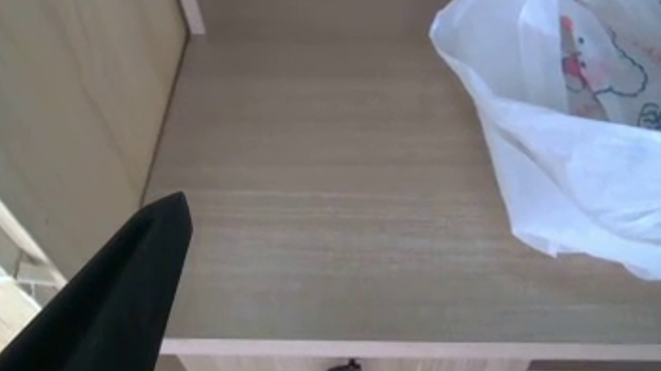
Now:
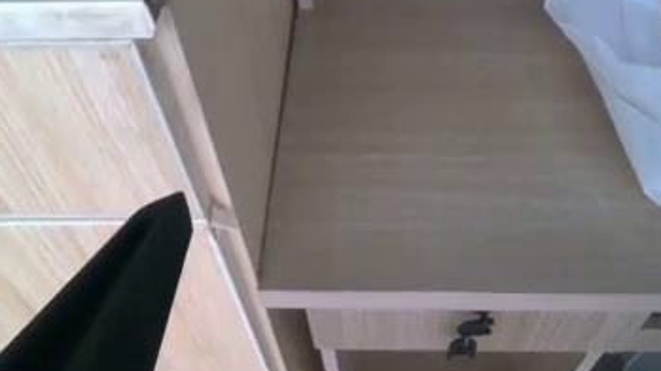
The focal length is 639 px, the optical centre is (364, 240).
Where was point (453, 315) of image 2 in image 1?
[323, 361]
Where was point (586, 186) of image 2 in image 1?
[464, 224]
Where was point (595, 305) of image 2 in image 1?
[461, 353]
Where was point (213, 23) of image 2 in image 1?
[0, 72]
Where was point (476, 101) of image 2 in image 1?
[362, 132]
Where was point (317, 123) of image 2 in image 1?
[193, 157]
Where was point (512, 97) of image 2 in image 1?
[399, 128]
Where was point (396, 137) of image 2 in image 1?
[273, 171]
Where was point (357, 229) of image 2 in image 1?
[218, 272]
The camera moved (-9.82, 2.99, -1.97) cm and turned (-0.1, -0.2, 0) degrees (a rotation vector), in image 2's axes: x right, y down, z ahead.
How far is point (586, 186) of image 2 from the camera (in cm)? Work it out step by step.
Same point in image 1: (464, 224)
Lens distortion: small
Corrected for the turn = (464, 224) rotated by (0.1, 0.2, 0) degrees = (466, 223)
Parallax in x = 466 - 586 = -120 px
Pixels from centre = 466 - 364 = 102 px
Depth = (focal length * move right - pixels from centre * move ahead) / parallax = (639 * (-9.82) - 102 * (-1.97)) / (-120) = (-6274.98 - (-200.94)) / (-120) = -6074.04 / (-120) = 50.6 cm
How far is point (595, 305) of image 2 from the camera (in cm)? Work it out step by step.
Same point in image 1: (461, 353)
Lens distortion: small
Corrected for the turn = (461, 353) rotated by (0.1, 0.2, 0) degrees = (463, 352)
Parallax in x = 463 - 595 = -132 px
Pixels from centre = 463 - 364 = 99 px
Depth = (focal length * move right - pixels from centre * move ahead) / parallax = (639 * (-9.82) - 99 * (-1.97)) / (-132) = (-6274.98 - (-195.03)) / (-132) = -6079.95 / (-132) = 46.1 cm
